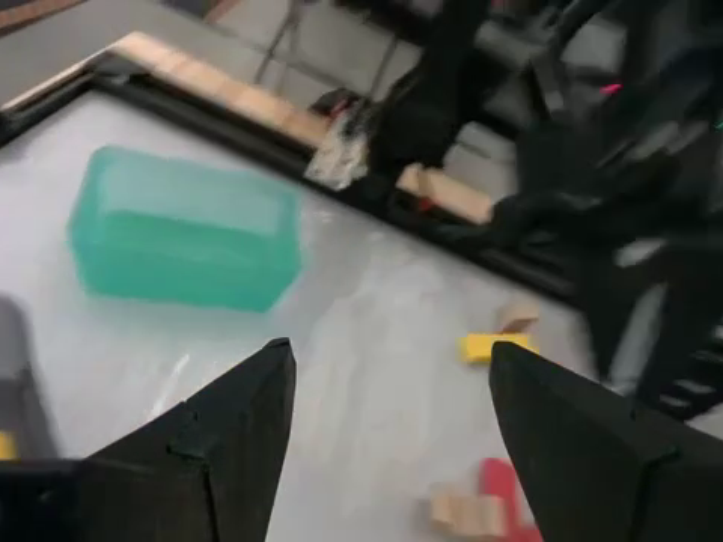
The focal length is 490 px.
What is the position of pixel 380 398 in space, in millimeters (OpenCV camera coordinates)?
(17, 116, 444)

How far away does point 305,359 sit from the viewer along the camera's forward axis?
0.442m

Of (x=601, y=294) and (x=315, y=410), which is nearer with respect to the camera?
(x=601, y=294)

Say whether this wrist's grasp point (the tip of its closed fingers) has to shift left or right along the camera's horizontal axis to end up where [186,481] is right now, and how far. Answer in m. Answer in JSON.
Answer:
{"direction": "left", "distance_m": 0.027}

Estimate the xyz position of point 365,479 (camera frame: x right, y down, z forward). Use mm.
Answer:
(3, 167, 388)

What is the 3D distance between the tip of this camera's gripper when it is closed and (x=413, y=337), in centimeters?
40.8

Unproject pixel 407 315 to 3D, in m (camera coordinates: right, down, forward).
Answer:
(0.049, 0.048, 0.532)

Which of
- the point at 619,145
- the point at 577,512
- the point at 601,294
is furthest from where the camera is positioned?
the point at 601,294

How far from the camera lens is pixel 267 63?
2.544m

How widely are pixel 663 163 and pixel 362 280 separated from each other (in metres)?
0.362

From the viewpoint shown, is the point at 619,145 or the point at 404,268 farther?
the point at 404,268

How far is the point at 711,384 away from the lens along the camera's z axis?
2.300 ft

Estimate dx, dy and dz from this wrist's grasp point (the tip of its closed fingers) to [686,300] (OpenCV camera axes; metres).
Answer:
(0.132, -0.007, 0.102)

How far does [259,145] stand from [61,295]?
0.312 m

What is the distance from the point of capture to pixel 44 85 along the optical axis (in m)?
0.526

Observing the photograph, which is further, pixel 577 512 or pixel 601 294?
pixel 601 294

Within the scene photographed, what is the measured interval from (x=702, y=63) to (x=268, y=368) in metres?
0.230

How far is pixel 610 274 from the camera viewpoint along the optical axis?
24.3 cm

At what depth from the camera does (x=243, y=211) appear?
1.667ft

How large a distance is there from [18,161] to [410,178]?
1.477ft

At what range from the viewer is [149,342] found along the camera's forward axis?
0.394 m

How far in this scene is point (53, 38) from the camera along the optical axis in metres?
1.997

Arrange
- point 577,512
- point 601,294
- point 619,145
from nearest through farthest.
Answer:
point 577,512 < point 619,145 < point 601,294

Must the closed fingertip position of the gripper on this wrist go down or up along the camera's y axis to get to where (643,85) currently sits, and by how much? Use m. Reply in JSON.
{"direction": "up", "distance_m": 0.104}

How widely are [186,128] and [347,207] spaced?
22.0 cm

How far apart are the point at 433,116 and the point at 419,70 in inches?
1.97

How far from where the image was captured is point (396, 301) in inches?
21.20
